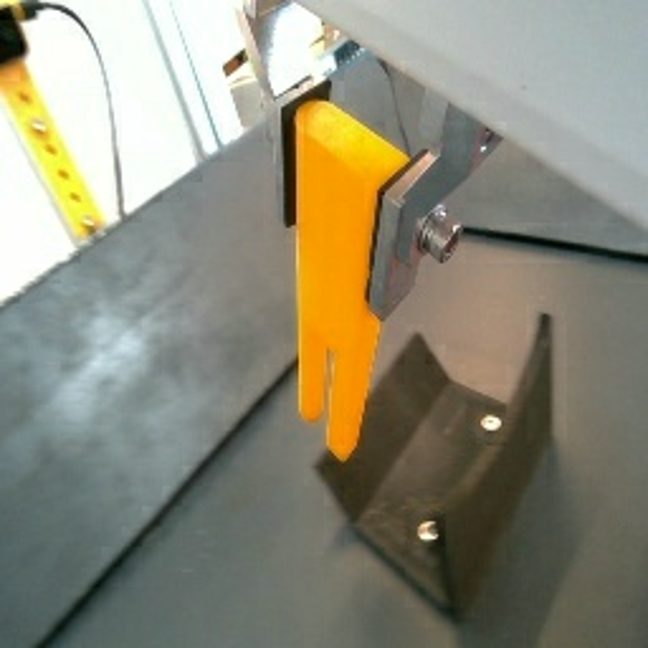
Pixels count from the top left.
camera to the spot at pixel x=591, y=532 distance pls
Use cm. 22cm
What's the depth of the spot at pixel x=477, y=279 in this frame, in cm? 40cm
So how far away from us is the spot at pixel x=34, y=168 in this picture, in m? 0.45m
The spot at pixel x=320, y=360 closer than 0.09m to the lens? no
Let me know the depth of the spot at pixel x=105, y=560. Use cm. 31cm
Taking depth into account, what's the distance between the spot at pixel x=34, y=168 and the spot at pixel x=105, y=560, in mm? 342mm
